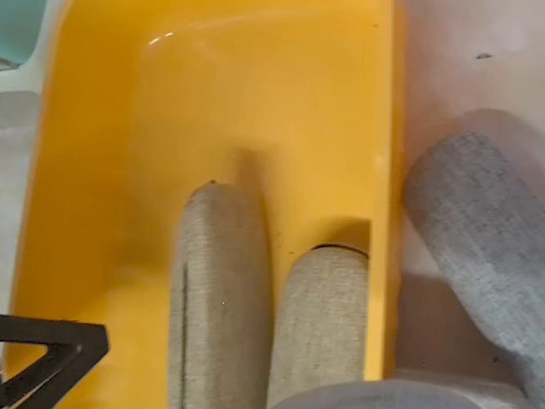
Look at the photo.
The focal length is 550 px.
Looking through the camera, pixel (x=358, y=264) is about 297mm away.
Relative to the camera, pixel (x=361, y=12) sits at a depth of 344mm.
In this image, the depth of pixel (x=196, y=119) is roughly 417mm.
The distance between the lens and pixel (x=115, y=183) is 429mm.
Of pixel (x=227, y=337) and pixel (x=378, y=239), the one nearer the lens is pixel (x=378, y=239).
